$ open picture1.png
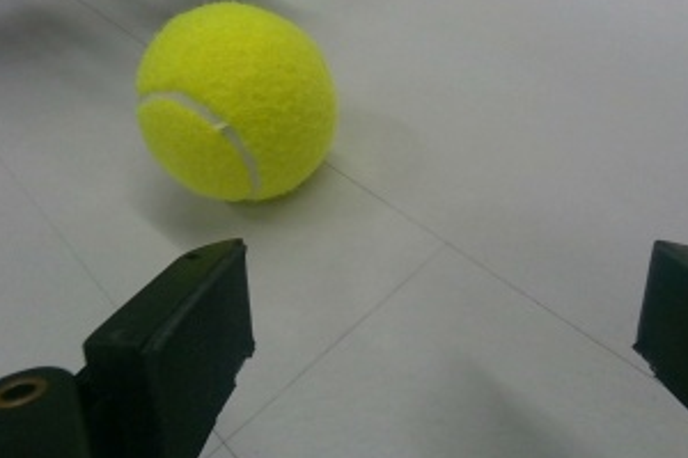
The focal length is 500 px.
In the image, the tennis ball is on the left.
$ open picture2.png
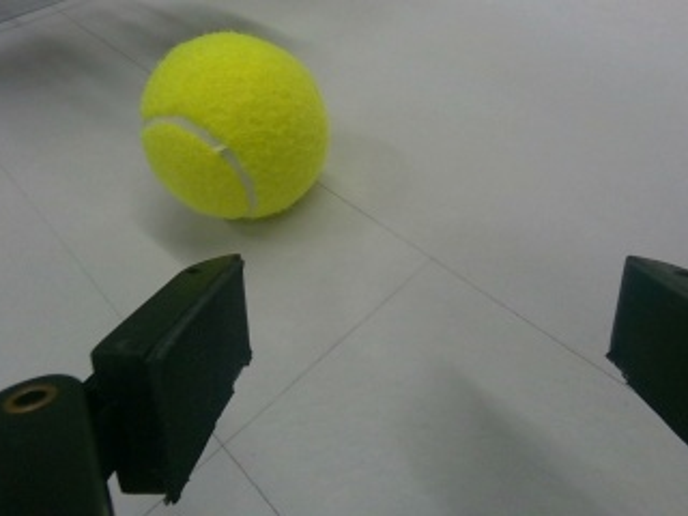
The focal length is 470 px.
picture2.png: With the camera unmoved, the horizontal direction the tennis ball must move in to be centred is right.
